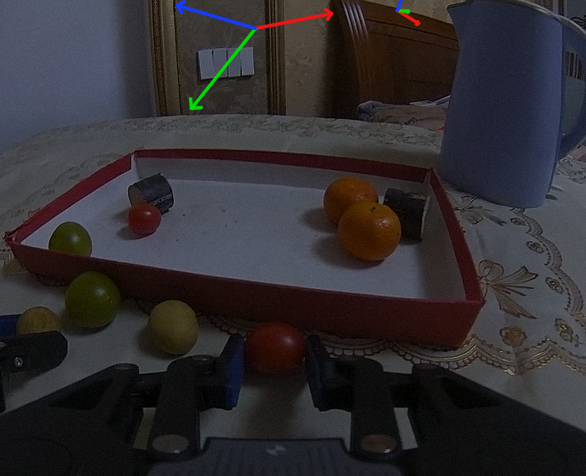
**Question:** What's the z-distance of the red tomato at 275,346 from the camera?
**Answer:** 5.2 inches

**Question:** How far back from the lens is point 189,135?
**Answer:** 20.3 inches

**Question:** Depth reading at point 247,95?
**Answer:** 40.2 inches

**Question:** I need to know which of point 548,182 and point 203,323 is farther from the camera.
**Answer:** Point 548,182

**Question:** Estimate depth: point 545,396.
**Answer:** 5.3 inches

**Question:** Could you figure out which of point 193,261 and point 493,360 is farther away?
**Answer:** Point 193,261

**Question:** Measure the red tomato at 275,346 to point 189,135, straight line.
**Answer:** 18.1 inches

